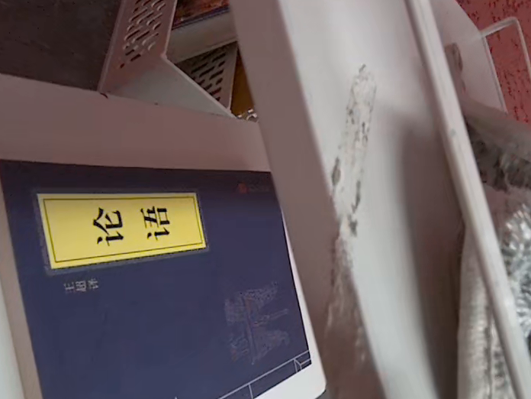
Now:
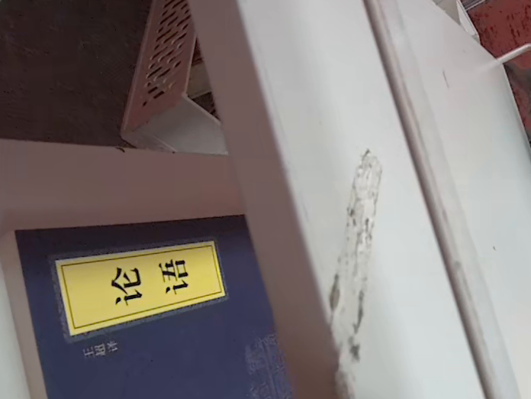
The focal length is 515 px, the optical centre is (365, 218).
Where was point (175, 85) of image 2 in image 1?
[155, 46]
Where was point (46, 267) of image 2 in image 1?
[28, 199]
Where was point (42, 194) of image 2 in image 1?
[22, 127]
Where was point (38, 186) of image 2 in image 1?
[19, 119]
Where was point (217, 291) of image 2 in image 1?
[198, 242]
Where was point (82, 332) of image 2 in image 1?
[63, 266]
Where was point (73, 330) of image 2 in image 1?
[54, 264]
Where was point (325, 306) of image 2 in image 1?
[327, 181]
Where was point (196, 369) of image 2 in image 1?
[176, 315]
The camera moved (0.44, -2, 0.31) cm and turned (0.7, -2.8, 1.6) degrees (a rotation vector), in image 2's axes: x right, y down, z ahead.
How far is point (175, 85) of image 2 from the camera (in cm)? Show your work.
Same point in image 1: (155, 46)
Lens distortion: small, but non-square pixels can throw off triangulation
Depth by eye: about 47.1 cm
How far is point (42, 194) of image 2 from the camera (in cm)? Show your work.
Same point in image 1: (22, 127)
Lens distortion: small, but non-square pixels can throw off triangulation
Depth by eye: about 22.7 cm
